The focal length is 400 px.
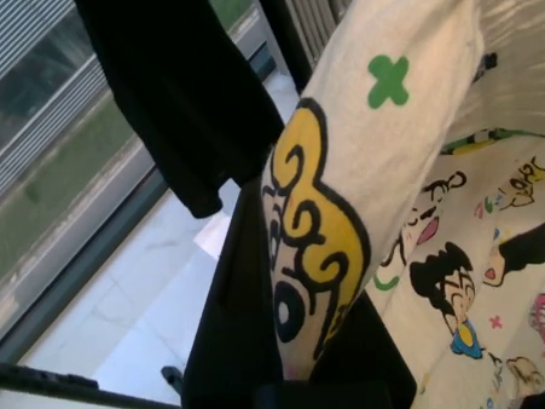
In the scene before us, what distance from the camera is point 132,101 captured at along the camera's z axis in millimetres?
455

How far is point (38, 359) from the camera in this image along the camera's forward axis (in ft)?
4.525

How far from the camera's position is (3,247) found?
1.278 meters

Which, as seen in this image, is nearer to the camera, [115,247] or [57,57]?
[57,57]

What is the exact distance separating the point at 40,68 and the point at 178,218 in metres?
0.665

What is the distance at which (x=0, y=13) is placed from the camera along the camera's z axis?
988 mm

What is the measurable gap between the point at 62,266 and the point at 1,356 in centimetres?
38.6

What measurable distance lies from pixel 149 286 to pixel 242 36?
961mm

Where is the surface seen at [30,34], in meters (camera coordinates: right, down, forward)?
(-0.694, -0.488, 1.058)

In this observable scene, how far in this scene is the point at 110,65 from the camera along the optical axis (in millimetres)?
425

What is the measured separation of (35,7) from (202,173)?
90.6 centimetres

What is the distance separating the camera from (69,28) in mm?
1123

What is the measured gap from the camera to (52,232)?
138.4 centimetres

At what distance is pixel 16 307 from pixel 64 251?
28.0 centimetres

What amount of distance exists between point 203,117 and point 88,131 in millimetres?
960

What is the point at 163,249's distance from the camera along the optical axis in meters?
1.410

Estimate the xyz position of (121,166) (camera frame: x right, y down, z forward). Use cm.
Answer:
(-58.4, -14.6, 146.3)

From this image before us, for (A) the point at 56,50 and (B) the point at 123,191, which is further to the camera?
(B) the point at 123,191

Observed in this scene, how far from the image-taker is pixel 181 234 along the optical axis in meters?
1.413

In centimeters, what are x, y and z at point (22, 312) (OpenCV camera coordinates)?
(-97.5, 42.3, 143.9)
